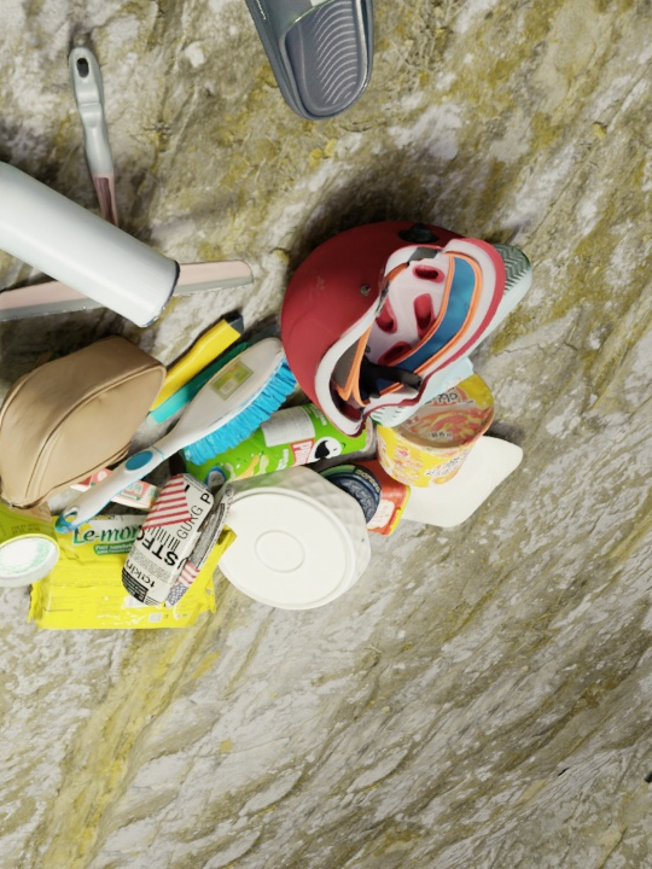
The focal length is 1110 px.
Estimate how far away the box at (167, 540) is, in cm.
123.7
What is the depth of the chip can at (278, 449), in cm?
127.9
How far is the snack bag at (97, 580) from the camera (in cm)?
132.4
